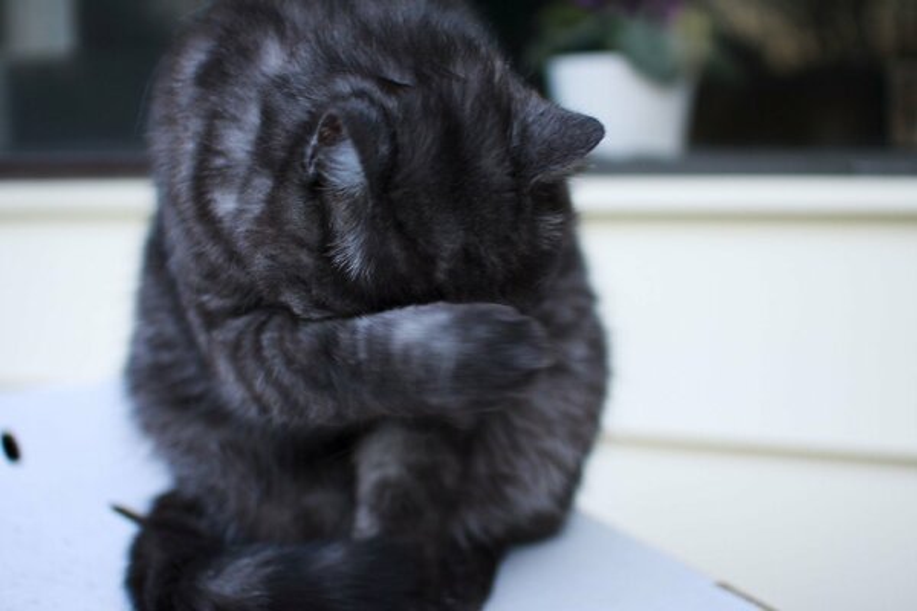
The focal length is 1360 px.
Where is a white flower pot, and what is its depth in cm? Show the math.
Location: (624, 104)
Edge pixels: (549, 63), (685, 138)
Size in the image = sqrt((685 - 549)^2 + (138 - 63)^2) = 155 px
True size: about 15.0 cm
Distance from the camera = focal length * true size / size in the image = 1360 * 15.0 / 155 = 131.6 cm
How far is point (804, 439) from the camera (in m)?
1.16
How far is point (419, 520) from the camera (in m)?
0.74
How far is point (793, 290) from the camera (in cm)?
116.0
